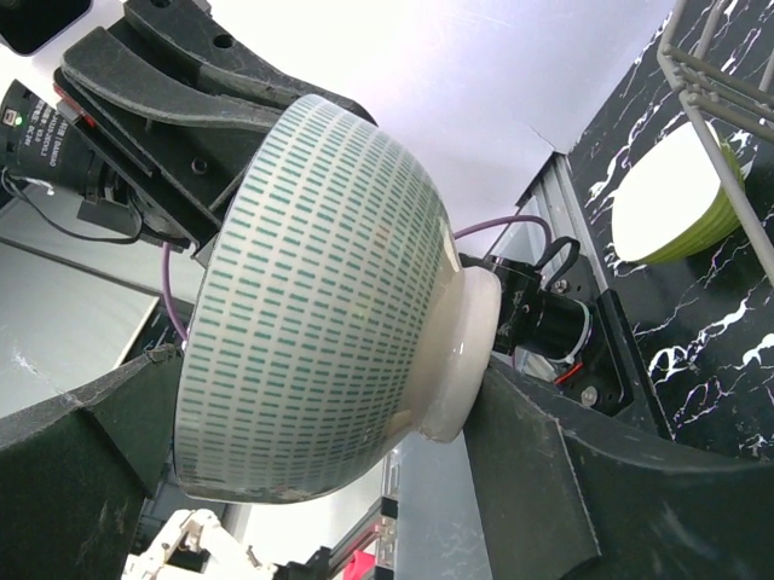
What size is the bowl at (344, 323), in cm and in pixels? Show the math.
Physical size ≈ 8.7 cm
Edges: (286, 501), (401, 146)
Apparent size = √((401 − 286)² + (501 − 146)²) = 373 px
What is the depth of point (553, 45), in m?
0.617
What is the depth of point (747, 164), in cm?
39.0
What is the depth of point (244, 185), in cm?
10.3
